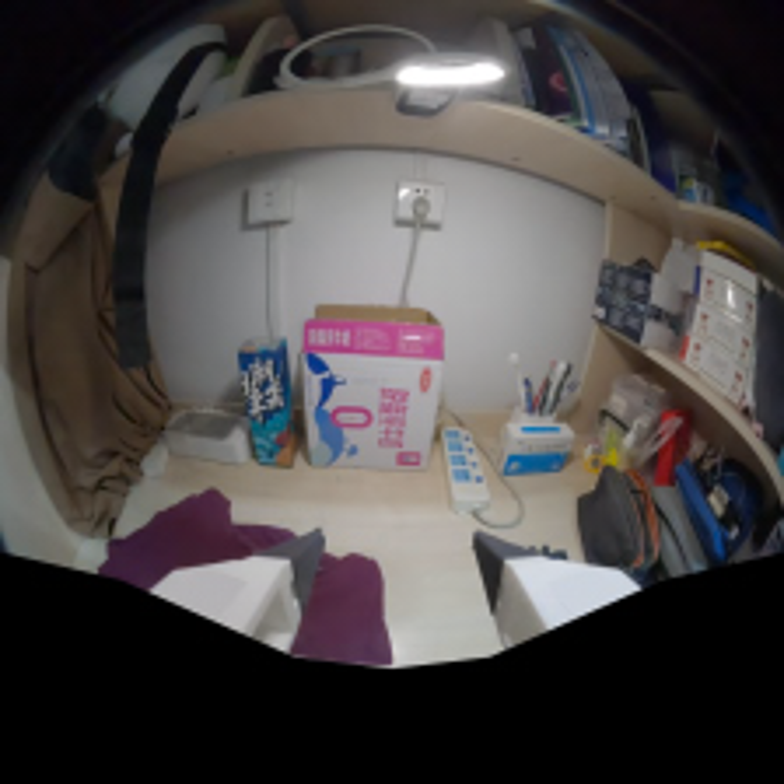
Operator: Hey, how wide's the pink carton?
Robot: 8.6 in.
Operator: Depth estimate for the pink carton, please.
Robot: 19.3 in.
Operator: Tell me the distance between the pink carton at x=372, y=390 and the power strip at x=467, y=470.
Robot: 8.8 in.
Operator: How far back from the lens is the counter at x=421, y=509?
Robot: 19.0 in.
